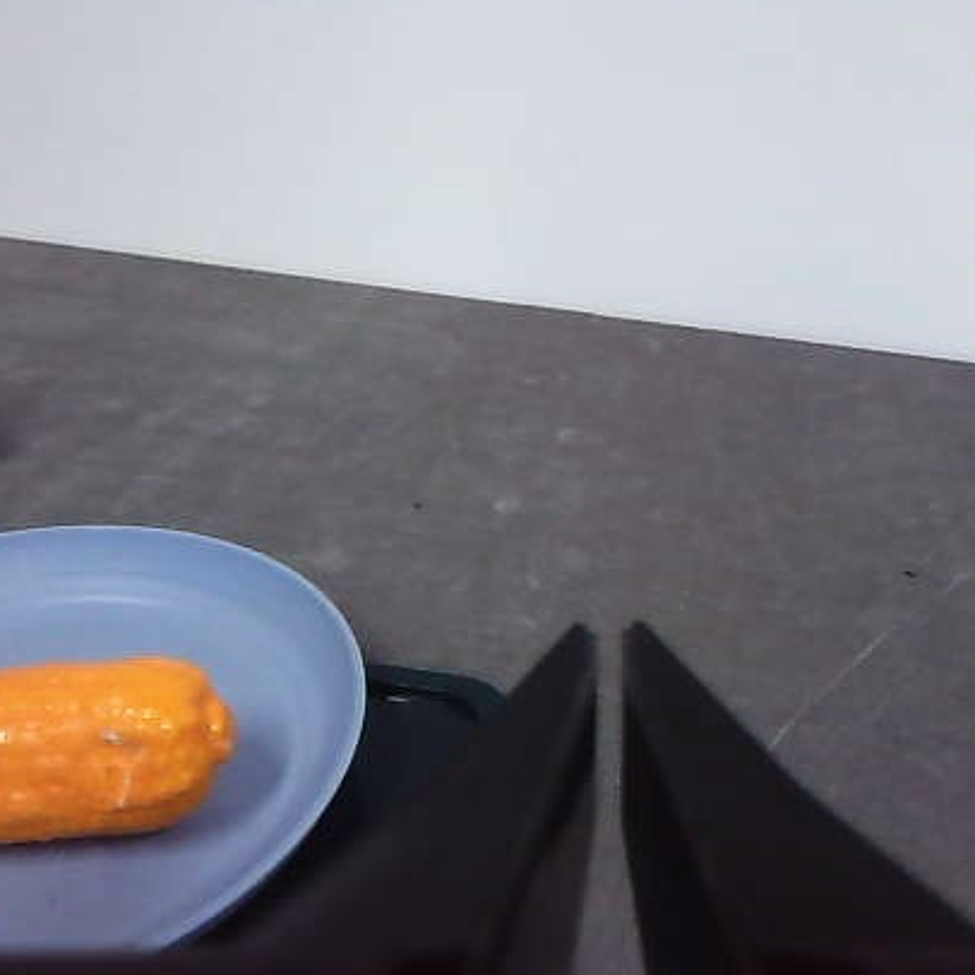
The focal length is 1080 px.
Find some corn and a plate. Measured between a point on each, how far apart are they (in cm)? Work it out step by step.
Corn: pixel (8, 752), depth ≈ 28.0 cm
Plate: pixel (176, 603), depth ≈ 39.0 cm
Gap across the image ≈ 1.7 cm
Depth gap = 39.0 − 28.0 = 11.0 cm
Total distance = √(gap across the image² + depth gap²) = √(1.7² + 11.0²) = 11.1 cm
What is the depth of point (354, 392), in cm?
60.7
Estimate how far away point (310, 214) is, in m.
0.75
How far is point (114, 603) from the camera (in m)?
0.39
